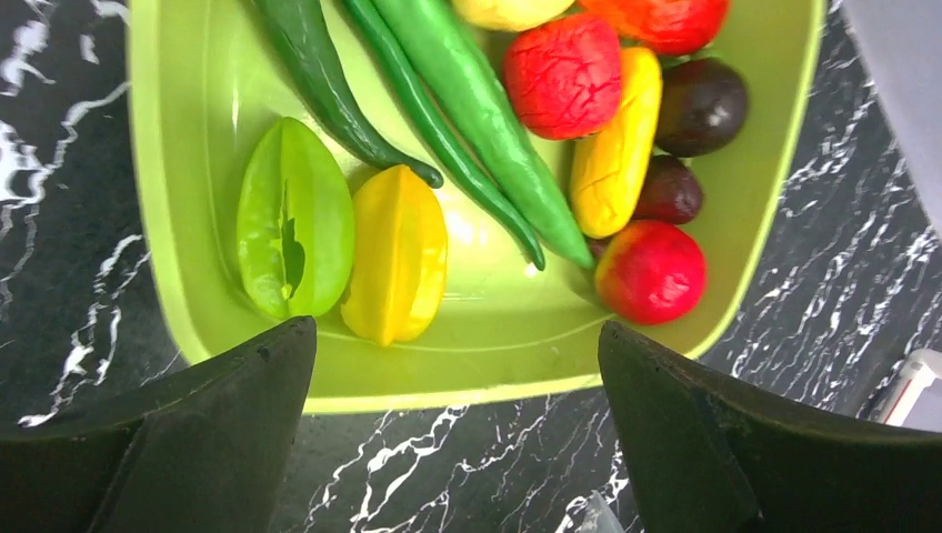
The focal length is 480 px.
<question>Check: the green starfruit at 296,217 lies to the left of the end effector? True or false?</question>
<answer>True</answer>
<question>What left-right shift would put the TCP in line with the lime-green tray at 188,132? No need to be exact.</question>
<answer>Left by 11 centimeters</answer>
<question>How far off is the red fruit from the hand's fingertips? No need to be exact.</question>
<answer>20 centimeters</answer>
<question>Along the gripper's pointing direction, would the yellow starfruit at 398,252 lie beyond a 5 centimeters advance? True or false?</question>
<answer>True</answer>
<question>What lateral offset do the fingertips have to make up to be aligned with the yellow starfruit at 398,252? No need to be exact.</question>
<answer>Left by 3 centimeters</answer>
